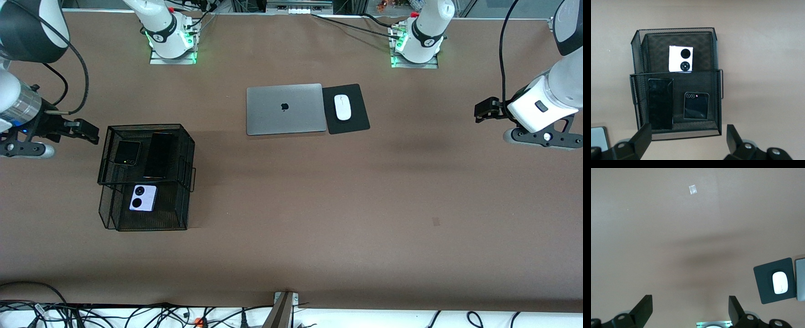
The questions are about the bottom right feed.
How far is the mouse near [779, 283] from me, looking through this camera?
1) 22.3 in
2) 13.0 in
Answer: 1)
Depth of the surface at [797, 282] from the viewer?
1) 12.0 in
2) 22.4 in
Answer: 2)
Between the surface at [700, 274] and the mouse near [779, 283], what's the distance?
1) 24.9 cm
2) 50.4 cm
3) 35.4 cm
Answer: 3)
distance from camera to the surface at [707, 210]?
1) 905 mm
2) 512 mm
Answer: 2)
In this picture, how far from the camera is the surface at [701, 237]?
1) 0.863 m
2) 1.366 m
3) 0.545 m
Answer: 3)
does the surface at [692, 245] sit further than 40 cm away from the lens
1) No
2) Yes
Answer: 2)
